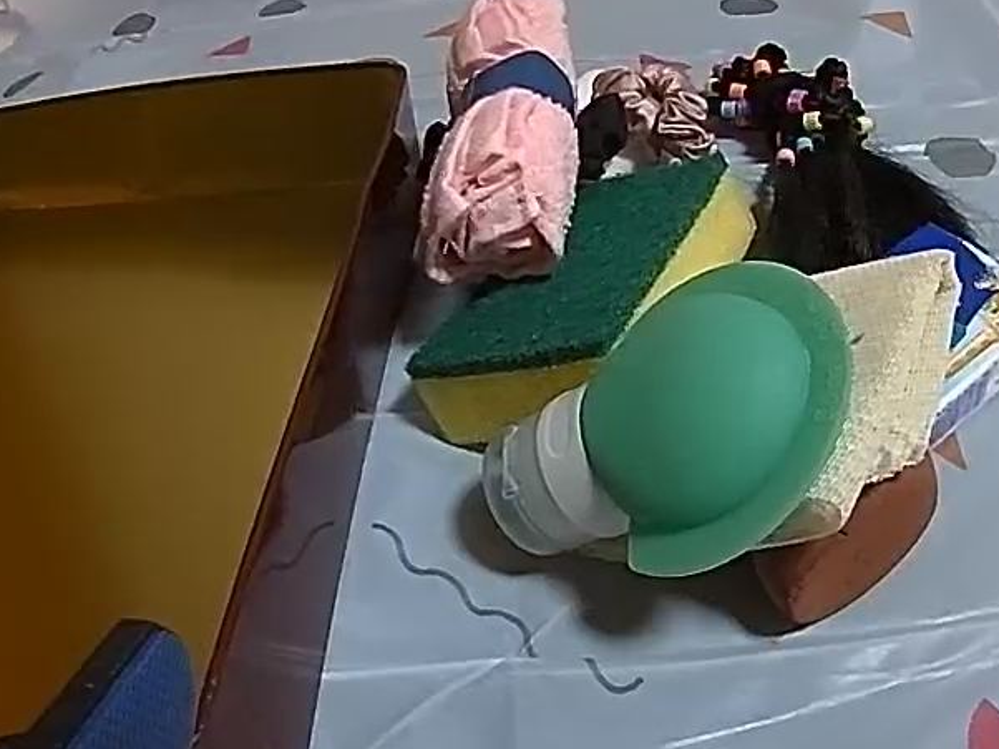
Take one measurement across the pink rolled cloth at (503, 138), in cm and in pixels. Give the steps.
True size: about 3.9 cm
Edge pixels: (447, 129), (578, 152)
Apparent size = sqrt((578 - 447)^2 + (152 - 129)^2) = 133 px
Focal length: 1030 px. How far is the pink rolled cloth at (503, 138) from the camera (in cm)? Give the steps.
Distance = focal length * true size / apparent size = 1030 * 3.9 / 133 = 30.2 cm
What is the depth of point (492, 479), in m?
0.243
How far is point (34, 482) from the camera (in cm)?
28.3
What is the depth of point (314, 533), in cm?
23.5
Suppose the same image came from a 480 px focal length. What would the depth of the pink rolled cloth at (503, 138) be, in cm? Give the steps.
Distance = focal length * true size / apparent size = 480 * 3.9 / 133 = 14.1 cm
